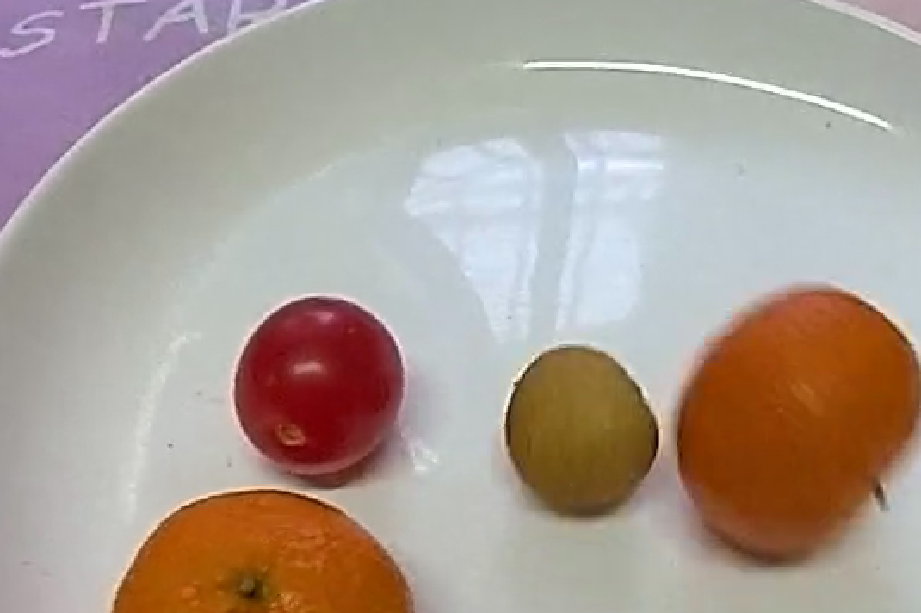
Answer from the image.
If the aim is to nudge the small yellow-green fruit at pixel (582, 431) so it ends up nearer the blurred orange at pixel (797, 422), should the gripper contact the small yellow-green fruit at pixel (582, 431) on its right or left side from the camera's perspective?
Left.
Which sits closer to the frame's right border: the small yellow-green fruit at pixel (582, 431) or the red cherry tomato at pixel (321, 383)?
The small yellow-green fruit.
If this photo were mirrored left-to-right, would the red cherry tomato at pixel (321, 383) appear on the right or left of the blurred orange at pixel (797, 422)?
Right.
